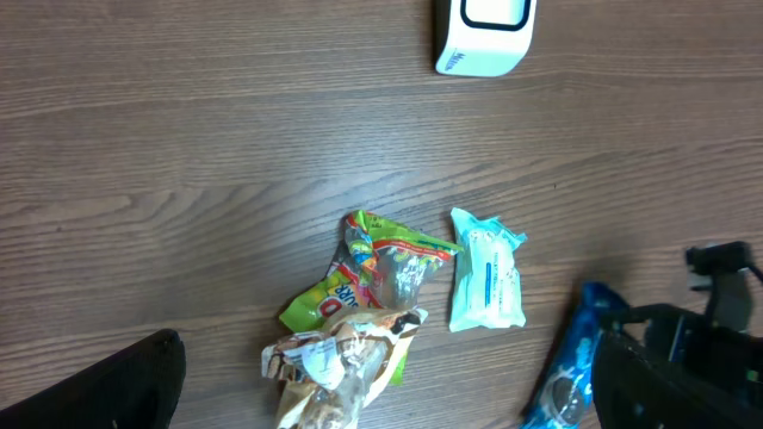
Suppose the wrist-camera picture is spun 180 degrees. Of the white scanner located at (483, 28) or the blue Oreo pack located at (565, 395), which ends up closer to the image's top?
The blue Oreo pack

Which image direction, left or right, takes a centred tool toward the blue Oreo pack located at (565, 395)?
Right

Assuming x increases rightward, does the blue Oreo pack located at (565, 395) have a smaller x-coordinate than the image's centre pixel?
No

